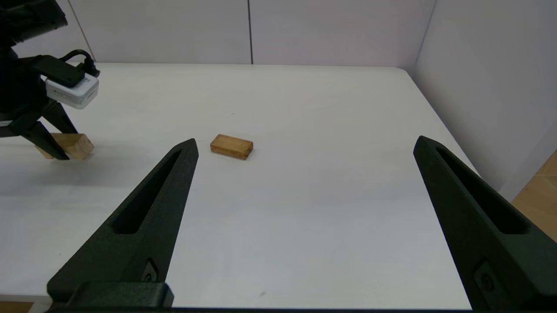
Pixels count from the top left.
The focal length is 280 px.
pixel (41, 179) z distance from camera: 37 centimetres
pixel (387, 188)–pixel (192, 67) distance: 52 centimetres
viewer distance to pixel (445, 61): 52 centimetres
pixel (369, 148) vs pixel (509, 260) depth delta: 36 centimetres
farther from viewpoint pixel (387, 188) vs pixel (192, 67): pixel (192, 67)
